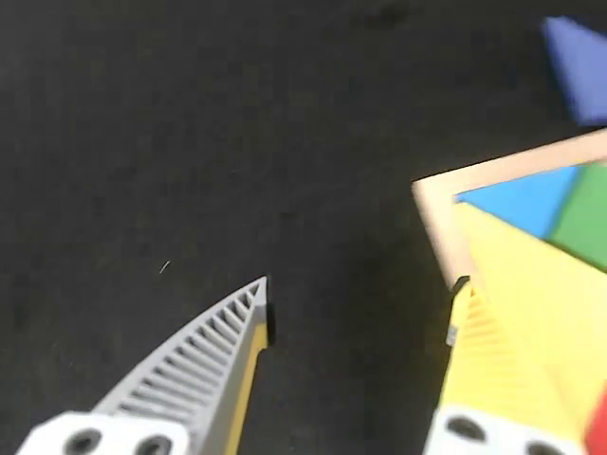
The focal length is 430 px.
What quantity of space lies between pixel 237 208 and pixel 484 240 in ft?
0.324

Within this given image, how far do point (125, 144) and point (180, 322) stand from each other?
3.35 inches

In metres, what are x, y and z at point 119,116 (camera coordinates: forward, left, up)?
(0.201, 0.081, 0.049)

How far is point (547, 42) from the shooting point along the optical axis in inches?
7.10

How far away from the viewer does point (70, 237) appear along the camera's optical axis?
0.627 ft

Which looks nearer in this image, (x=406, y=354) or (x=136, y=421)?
(x=136, y=421)

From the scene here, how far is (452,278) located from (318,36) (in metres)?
0.120

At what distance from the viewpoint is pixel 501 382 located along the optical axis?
0.284ft

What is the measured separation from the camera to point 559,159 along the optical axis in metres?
0.165

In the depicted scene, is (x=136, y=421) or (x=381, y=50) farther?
(x=381, y=50)

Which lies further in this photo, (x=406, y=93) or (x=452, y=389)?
(x=406, y=93)

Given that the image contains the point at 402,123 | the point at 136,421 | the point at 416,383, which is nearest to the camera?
the point at 136,421

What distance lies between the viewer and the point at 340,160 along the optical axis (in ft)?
0.597

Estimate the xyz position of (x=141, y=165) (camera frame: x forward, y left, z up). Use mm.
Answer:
(194, 68, 26)

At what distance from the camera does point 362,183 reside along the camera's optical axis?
0.585 ft

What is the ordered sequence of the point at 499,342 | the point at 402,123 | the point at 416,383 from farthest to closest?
1. the point at 402,123
2. the point at 416,383
3. the point at 499,342

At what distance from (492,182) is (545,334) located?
0.058 m

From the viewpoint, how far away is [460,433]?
0.075 meters

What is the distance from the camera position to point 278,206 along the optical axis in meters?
0.181

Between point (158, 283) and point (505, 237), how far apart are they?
0.454 ft

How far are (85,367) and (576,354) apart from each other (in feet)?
0.610

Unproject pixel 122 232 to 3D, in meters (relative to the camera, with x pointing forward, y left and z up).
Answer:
(0.188, 0.075, -0.004)

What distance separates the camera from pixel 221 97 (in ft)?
0.643
